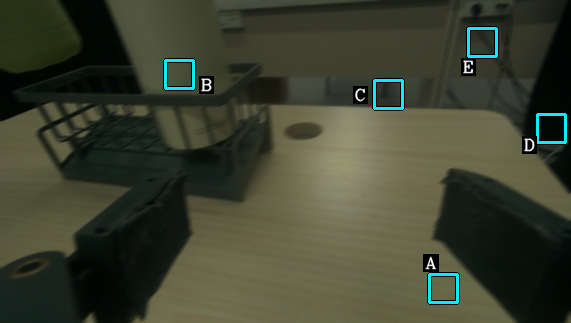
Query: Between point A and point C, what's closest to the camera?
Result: Point A is the nearer one.
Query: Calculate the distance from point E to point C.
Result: Straight line: 86.1 cm.
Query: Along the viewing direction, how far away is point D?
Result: It's roughly 110.9 cm from the lens.
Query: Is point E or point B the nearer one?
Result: The closer one is point B.
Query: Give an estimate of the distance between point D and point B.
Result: ~140.7 cm
